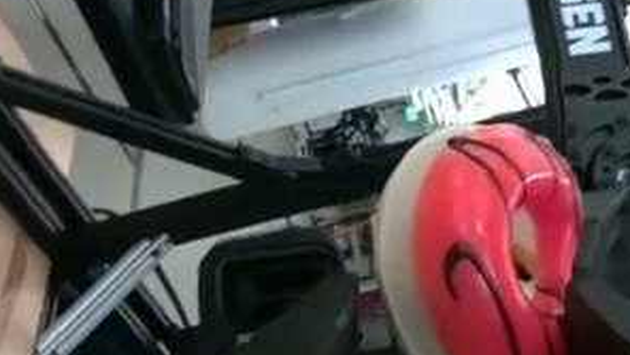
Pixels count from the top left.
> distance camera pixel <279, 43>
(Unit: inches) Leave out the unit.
158.0
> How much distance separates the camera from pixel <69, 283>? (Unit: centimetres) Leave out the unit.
66.4
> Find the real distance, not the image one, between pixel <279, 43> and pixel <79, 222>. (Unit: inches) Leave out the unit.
135.5
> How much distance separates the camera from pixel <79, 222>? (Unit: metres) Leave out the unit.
0.668
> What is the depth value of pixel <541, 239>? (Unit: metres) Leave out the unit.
0.114
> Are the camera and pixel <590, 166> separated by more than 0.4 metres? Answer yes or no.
No.
